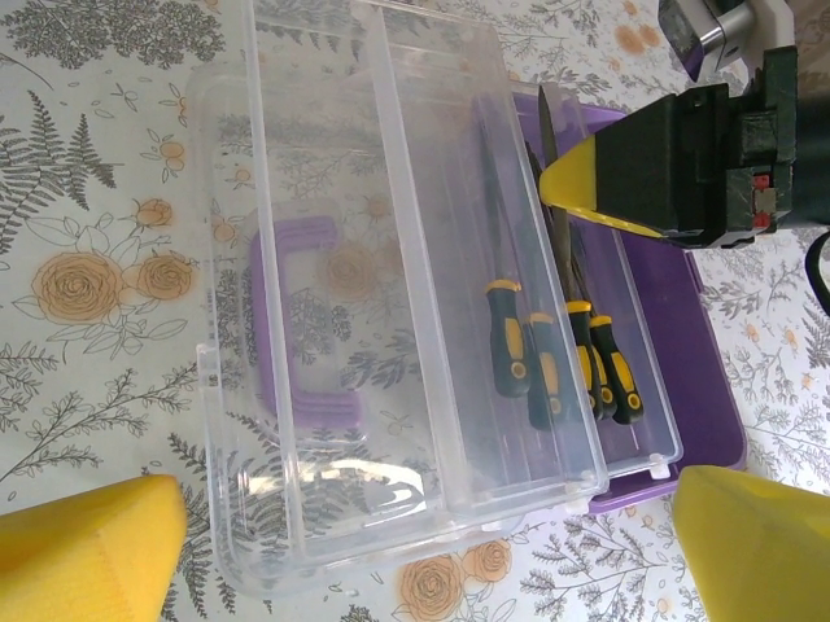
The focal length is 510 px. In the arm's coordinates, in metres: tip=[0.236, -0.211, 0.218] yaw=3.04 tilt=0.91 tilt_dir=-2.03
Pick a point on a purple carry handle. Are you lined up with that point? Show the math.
Purple carry handle: pixel (318, 408)
Where the gripper would land if it went straight down: (268, 507)
Offset right in the image ≈ 0.022 m
Offset up in the image ≈ 0.053 m
Image right, in the arm's axes = (cos(yaw), sin(yaw)) = (cos(3.04), sin(3.04)) = (-0.995, 0.101)
Image up, in the arm's axes = (-sin(yaw), cos(yaw)) = (-0.101, -0.995)
Move = offset right × image right + offset up × image up = 0.022 × (-0.995, 0.101) + 0.053 × (-0.101, -0.995) = (-0.027, -0.051) m
Target = tip + move = (0.236, -0.211) + (-0.027, -0.051) = (0.209, -0.262) m
Length of the move = √((-0.027)² + (-0.051)²) = 0.058 m
Lined up (within 0.02 m)? 0.058 ≥ 0.02, so no
